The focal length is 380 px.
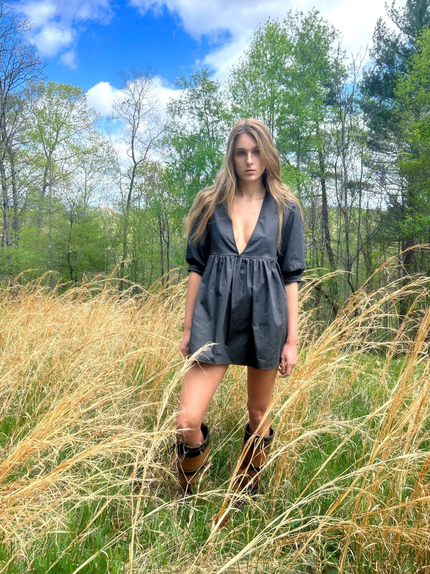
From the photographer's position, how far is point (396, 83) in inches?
530

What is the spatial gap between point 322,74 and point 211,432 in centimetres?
1591

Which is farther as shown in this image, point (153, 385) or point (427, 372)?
point (153, 385)

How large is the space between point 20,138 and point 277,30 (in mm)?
11586

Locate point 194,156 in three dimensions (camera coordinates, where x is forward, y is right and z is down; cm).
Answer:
(1884, -102, -644)

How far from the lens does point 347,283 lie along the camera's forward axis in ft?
39.0

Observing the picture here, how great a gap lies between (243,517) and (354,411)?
4.78ft

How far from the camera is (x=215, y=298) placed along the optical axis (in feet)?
5.64

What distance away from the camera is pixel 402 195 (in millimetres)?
13484

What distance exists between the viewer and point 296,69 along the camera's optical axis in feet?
50.5

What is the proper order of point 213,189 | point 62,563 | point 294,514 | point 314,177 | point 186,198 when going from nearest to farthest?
point 62,563 → point 294,514 → point 213,189 → point 314,177 → point 186,198

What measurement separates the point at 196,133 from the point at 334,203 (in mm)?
9093

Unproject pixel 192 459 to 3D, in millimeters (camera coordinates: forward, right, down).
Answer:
(1651, -98, 746)

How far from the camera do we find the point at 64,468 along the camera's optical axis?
995mm

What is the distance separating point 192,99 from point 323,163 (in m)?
9.04

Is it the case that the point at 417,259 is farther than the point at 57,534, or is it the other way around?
the point at 417,259

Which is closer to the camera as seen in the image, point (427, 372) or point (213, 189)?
point (427, 372)

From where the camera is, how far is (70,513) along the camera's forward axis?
1.52 m

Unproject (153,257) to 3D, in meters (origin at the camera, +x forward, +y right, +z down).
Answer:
(22.94, -3.71, -1.76)

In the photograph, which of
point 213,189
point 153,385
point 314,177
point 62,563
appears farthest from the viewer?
point 314,177

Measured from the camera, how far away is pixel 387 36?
14.2 m

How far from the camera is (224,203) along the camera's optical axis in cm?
188

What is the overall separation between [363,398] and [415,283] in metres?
1.53
